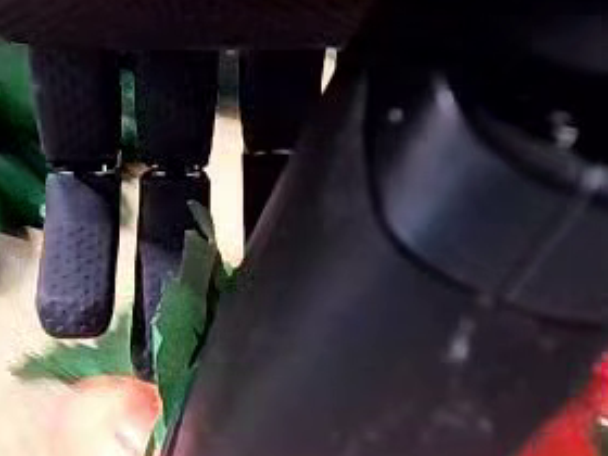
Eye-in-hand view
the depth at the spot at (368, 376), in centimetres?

About 6.3 cm

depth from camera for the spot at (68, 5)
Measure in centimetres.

About 7.2 cm

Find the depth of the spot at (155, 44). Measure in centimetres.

About 9.0 cm

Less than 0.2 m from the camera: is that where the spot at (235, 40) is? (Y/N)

Y

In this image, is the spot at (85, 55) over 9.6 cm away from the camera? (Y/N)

Y

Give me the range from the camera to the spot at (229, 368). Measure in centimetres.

About 7.9 cm

